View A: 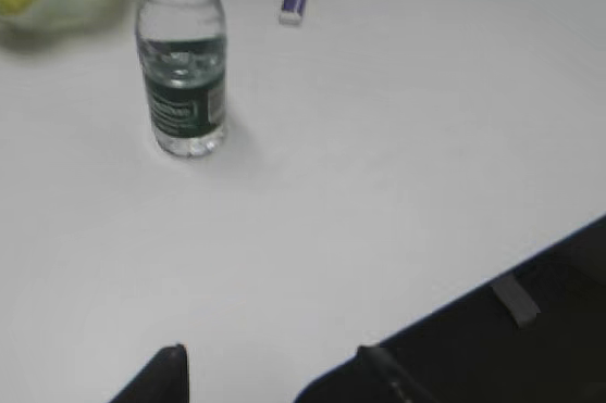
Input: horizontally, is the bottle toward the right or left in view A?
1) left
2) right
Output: 1
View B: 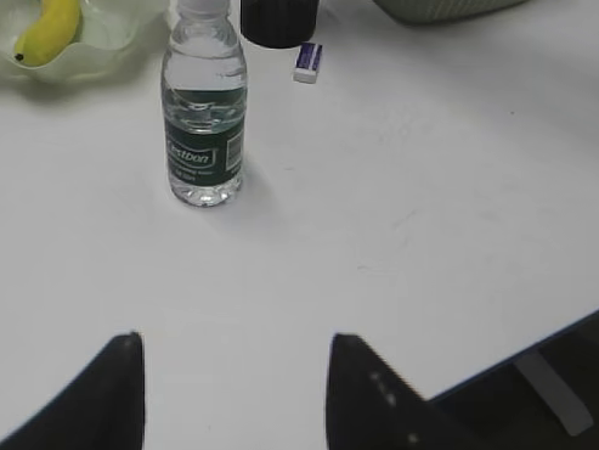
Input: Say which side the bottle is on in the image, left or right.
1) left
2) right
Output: 1
